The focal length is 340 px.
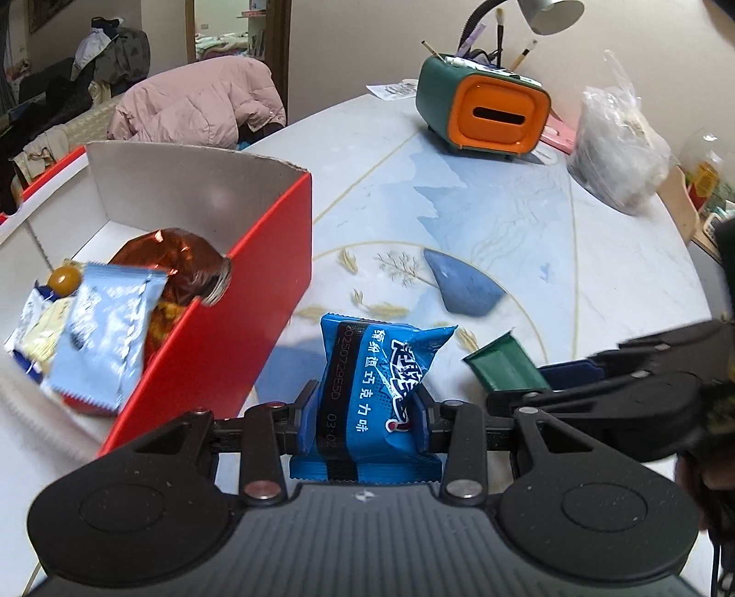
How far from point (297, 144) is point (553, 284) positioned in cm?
38.9

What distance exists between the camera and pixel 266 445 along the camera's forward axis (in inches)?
3.00

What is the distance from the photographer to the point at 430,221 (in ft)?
1.202

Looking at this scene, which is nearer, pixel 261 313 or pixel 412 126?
pixel 261 313

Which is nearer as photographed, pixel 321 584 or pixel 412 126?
pixel 321 584

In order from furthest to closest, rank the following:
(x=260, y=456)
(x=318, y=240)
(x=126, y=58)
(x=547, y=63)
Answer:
(x=126, y=58) → (x=547, y=63) → (x=318, y=240) → (x=260, y=456)

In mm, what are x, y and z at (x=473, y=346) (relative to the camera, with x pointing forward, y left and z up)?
(268, -89, -32)

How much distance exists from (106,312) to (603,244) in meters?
0.551

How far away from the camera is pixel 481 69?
15.45 inches

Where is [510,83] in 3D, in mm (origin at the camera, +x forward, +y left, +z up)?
(391, -214, 325)

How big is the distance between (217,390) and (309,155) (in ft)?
1.198

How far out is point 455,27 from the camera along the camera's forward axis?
0.686 metres

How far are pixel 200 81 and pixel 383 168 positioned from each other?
728 millimetres

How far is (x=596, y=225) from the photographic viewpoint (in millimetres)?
430

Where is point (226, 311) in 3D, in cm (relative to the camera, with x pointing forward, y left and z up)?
(16.2, 6.8, -0.2)

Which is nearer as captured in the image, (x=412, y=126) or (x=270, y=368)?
(x=270, y=368)

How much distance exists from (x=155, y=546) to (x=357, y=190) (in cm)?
39.5

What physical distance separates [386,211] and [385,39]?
0.813 meters

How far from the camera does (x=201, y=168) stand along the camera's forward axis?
23.3cm

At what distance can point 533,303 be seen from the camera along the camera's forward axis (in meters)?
0.306

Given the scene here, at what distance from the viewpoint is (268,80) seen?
83.6 cm

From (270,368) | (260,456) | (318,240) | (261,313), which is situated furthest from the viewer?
(318,240)

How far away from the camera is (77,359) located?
0.132m
